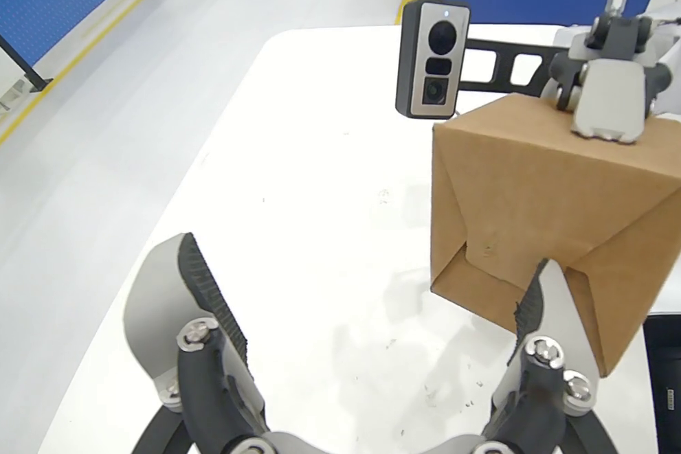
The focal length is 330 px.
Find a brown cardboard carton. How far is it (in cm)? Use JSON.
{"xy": [521, 191], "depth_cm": 12.6}
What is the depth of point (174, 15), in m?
2.35
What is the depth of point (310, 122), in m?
0.52
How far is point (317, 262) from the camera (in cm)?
39.4
